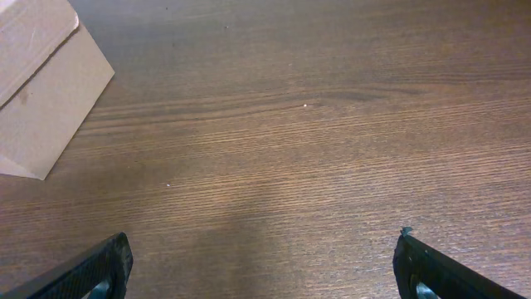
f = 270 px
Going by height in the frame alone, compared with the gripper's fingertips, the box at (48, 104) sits higher.
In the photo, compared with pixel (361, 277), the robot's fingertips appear higher.
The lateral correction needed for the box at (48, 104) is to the left.
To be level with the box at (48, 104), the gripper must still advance 14 cm.
